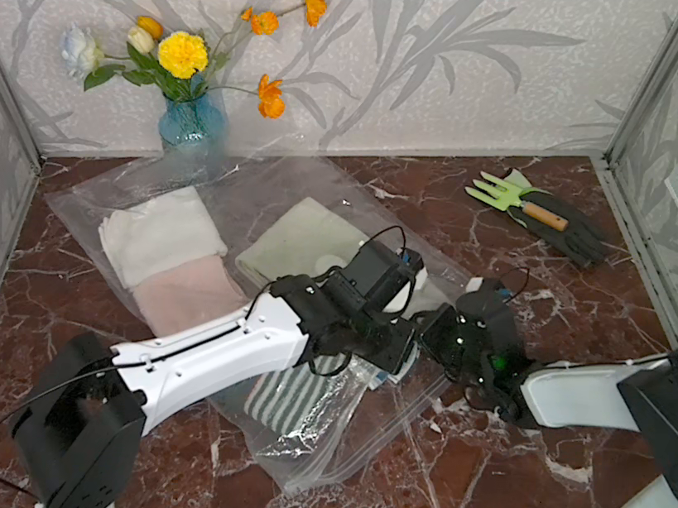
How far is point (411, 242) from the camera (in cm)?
105.8
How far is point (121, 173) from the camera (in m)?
1.113
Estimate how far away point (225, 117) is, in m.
1.182
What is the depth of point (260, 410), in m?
0.860
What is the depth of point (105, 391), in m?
0.499
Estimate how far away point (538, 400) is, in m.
0.664
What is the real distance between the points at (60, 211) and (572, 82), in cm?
97.4
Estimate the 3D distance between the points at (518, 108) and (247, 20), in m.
0.587
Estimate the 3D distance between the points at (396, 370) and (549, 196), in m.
0.606
